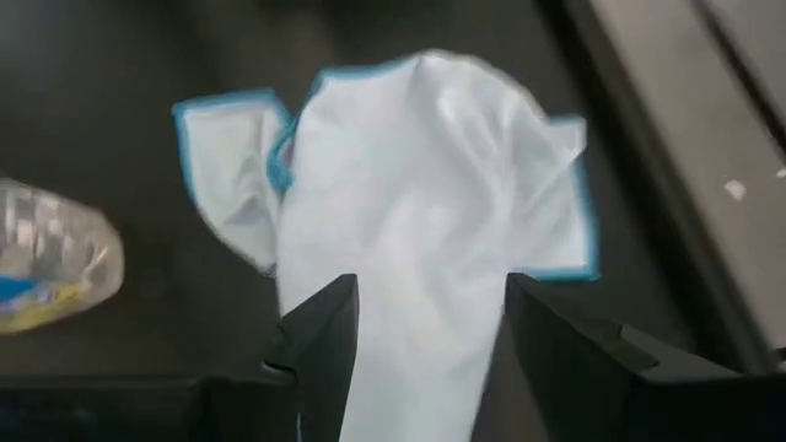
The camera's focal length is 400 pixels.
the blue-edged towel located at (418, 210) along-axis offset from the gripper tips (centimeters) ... 10.9
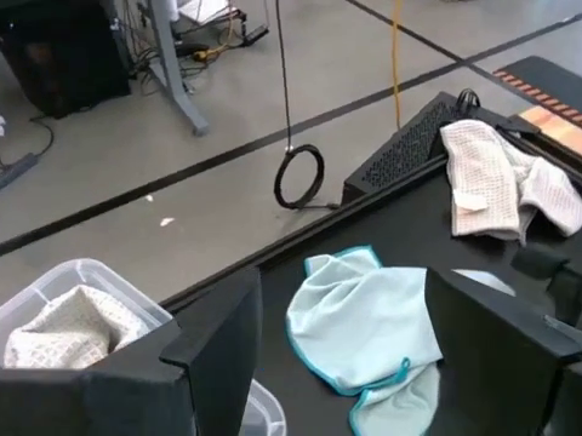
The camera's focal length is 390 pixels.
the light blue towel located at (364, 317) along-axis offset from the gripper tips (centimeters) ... 30.7
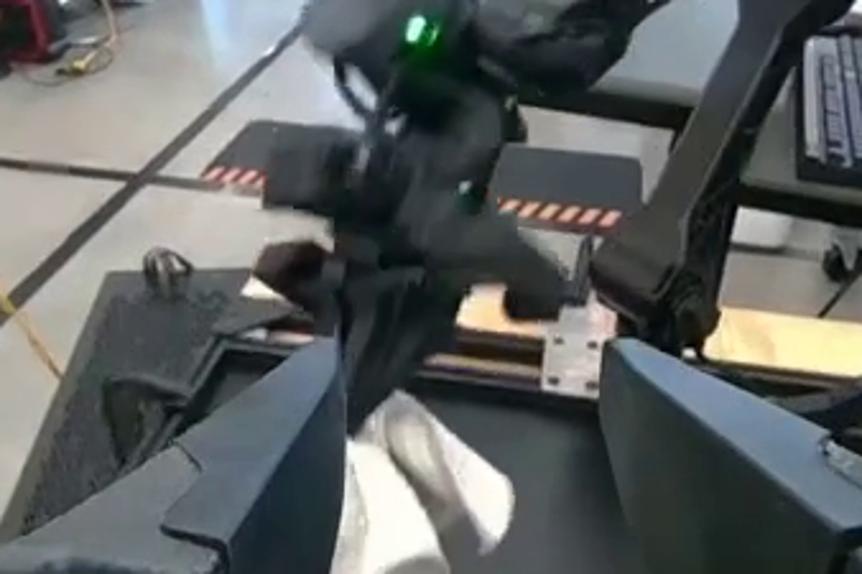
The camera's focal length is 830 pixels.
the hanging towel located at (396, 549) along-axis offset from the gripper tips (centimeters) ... 23.4
